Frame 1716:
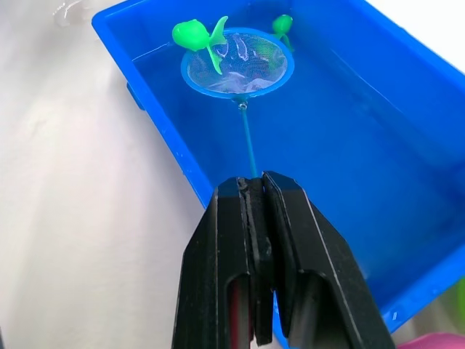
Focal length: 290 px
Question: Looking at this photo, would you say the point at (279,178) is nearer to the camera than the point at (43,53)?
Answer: Yes.

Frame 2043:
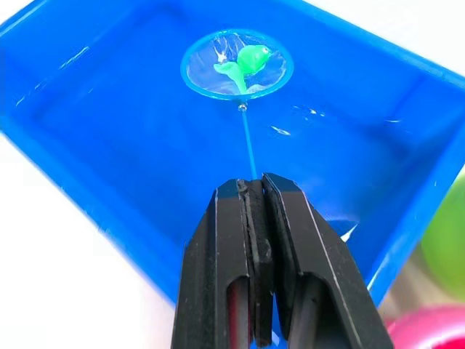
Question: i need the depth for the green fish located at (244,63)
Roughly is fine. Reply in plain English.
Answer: It's 8 inches away.

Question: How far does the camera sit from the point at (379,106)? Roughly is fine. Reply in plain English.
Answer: Looks like 8 inches.

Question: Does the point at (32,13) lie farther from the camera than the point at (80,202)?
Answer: Yes.

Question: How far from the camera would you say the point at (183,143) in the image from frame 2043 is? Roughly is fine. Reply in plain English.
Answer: The point at (183,143) in the image from frame 2043 sits about 8 inches away.

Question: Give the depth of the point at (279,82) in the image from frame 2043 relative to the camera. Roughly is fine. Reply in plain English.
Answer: 7 inches from the camera.

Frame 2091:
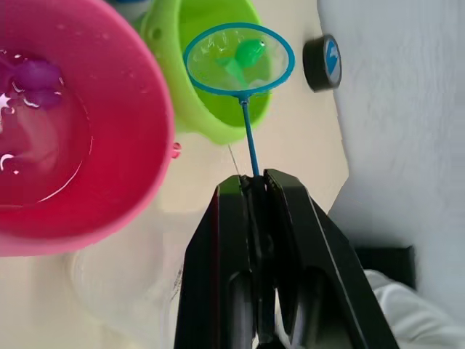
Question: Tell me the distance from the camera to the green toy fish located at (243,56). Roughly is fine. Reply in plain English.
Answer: About 7 inches.

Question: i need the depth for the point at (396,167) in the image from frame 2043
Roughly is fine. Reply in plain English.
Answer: Approximately 8 inches.

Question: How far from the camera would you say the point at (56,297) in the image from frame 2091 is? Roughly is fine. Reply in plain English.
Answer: About 7 inches from the camera.

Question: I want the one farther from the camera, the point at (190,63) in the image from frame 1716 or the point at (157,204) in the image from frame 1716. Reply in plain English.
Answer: The point at (157,204) in the image from frame 1716 is further away.

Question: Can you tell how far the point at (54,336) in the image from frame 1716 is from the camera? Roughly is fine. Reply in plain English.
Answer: The point at (54,336) in the image from frame 1716 sits about 8 inches away.

